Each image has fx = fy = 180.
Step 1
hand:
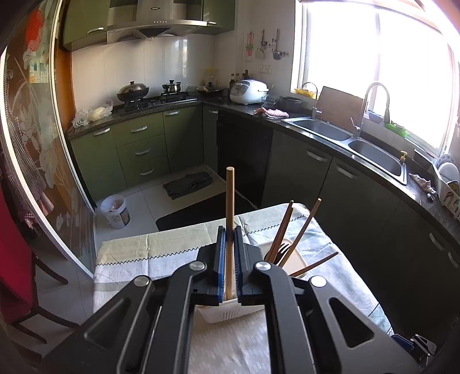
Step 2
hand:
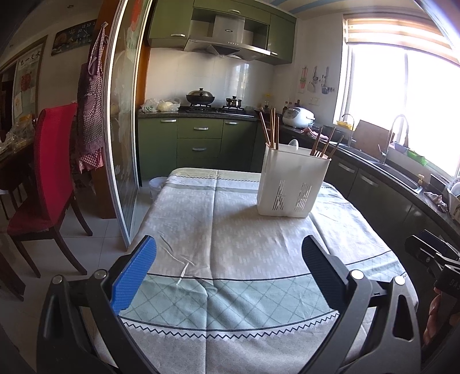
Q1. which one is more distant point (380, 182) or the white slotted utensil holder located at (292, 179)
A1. point (380, 182)

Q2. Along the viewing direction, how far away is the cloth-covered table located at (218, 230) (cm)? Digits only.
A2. 34.1

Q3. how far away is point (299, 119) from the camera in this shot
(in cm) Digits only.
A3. 150.6

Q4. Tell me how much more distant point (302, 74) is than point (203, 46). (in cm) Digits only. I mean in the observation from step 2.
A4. 23.9

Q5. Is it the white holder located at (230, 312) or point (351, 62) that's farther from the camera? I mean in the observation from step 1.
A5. point (351, 62)

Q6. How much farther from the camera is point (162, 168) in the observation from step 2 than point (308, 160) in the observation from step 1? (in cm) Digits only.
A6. 91.5

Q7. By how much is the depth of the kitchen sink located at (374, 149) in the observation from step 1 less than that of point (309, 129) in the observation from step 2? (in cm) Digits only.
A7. 35.5

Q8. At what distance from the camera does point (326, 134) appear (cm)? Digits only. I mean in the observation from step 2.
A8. 140.3

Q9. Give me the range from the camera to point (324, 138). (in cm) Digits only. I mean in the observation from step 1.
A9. 79.7

